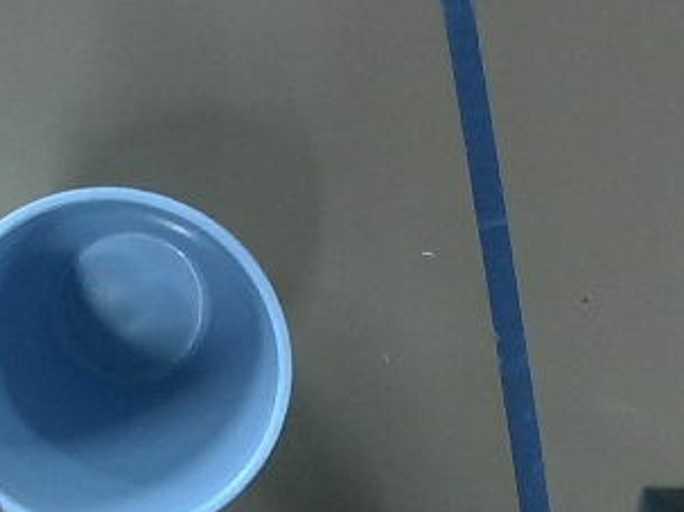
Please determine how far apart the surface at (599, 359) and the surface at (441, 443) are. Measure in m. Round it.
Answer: 0.06
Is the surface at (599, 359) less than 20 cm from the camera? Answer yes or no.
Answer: no
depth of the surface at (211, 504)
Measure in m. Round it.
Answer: 0.23
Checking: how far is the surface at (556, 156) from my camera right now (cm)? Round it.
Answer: 34
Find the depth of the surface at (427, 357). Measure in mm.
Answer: 341
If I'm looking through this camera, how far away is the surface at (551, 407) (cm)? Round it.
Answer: 35
